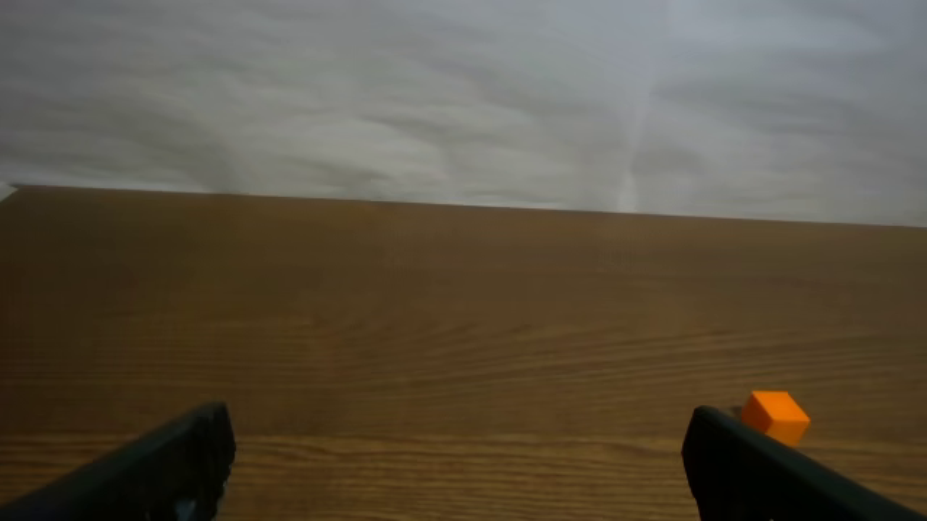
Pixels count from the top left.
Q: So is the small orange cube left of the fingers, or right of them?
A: right
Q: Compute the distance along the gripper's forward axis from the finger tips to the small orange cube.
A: approximately 174 mm
